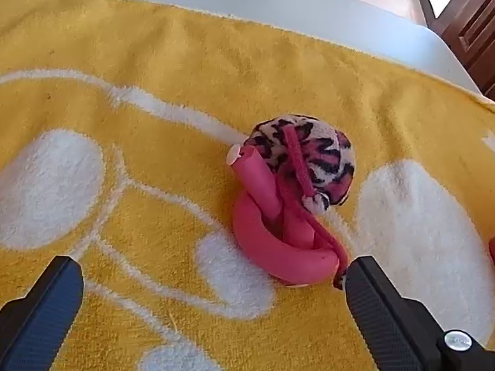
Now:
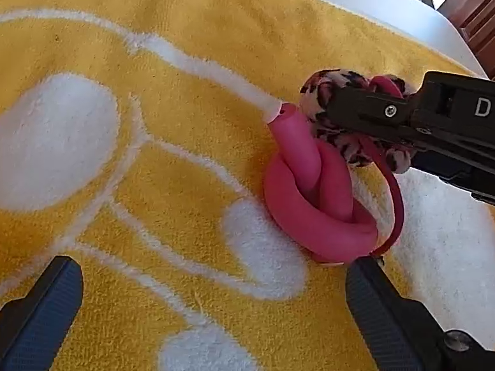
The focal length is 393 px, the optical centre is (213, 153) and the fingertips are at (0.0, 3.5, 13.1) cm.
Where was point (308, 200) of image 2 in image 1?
[270, 231]
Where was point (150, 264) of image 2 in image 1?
[131, 290]
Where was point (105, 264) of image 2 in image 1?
[93, 291]
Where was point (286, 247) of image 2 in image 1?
[254, 272]
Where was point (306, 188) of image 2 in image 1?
[269, 220]
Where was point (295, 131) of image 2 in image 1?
[254, 170]
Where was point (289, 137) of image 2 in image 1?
[249, 176]
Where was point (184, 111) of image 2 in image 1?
[161, 156]
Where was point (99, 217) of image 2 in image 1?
[88, 252]
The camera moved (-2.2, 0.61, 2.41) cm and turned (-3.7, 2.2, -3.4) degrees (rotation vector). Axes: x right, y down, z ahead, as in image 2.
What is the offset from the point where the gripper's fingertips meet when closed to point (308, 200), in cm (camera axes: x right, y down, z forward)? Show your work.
In image 1: (270, 231)
Lens distortion: small
Corrected for the turn = (270, 231) rotated by (3.7, -2.2, 3.4) degrees = (250, 207)
Disparity in x = 250 - 308 = -58 px
Pixels from centre = 250 - 213 = 37 px
Depth = (focal length * move right - pixels from centre * move ahead) / disparity = (393 * (-2.2) - 37 * 2.41) / (-58) = (-864.6 - 89.17) / (-58) = -953.77 / (-58) = 16.4 cm
Right of the camera = (x - centre x) * depth / focal length = (308 - 213) * 16.4 / 393 = 4.0 cm
Down from the camera = (y - centre y) * depth / focal length = (200 - 153) * 16.4 / 393 = 2.0 cm
Offset = (right, down, depth) - fingertips = (4.0, 2.0, 16.4) - (0.0, 3.5, 13.1) = (4.0, -1.5, 3.3) cm
Is that point where the fingertips would close? no
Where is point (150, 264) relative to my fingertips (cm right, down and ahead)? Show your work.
In image 1: (131, 290)
Lens distortion: too large to triangulate
Estimated depth: about 13.8 cm
Right of the camera = (x - centre x) * depth / focal length = (150 - 213) * 13.8 / 393 = -2.2 cm
Down from the camera = (y - centre y) * depth / focal length = (264 - 153) * 13.8 / 393 = 3.9 cm
Offset = (right, down, depth) - fingertips = (-2.2, 3.9, 13.8) - (0.0, 3.5, 13.1) = (-2.2, 0.4, 0.7) cm
Is that point where the fingertips would close? maybe
